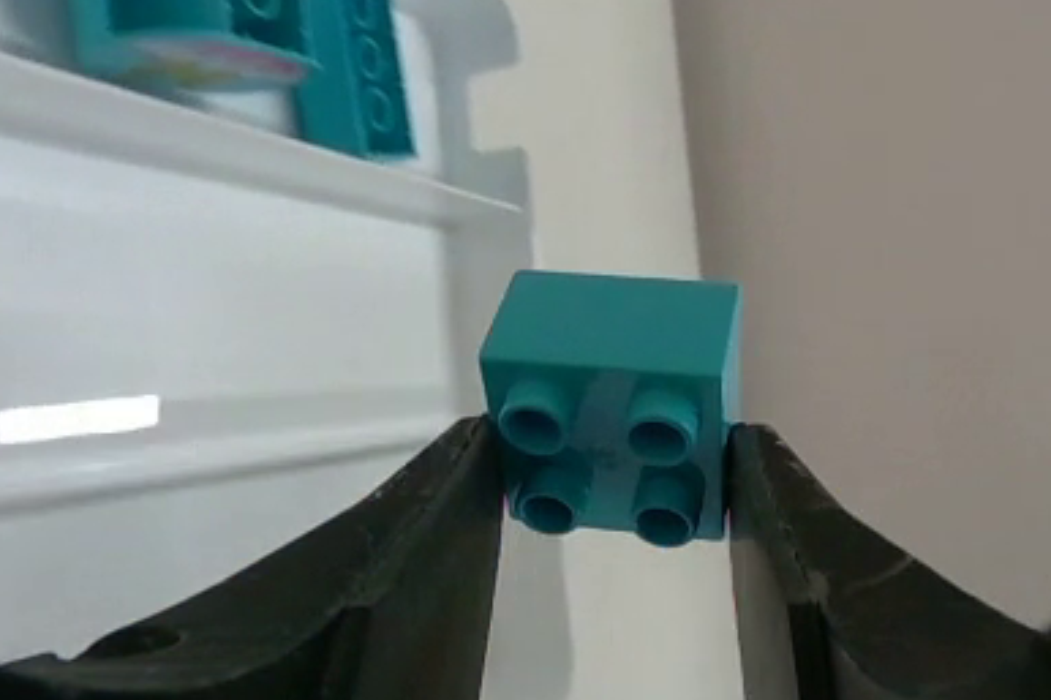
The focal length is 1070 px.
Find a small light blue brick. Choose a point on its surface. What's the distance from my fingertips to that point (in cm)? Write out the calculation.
Where the fingertips would meet: at (630, 445), depth ≈ 14.9 cm
Small light blue brick: at (608, 374), depth ≈ 13.2 cm
Forward = object depth - fingertip depth = 13.2 - 14.9 = -1.7 cm
Right of the fingertips ≈ -0.2 cm
Down from the fingertips ≈ -1.1 cm
Distance = √(forward² + right² + down²) = √((-1.7)² + (-0.2)² + (-1.1)²) = 2.0 cm
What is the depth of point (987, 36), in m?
0.717
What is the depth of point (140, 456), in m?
0.253
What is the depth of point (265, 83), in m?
0.272
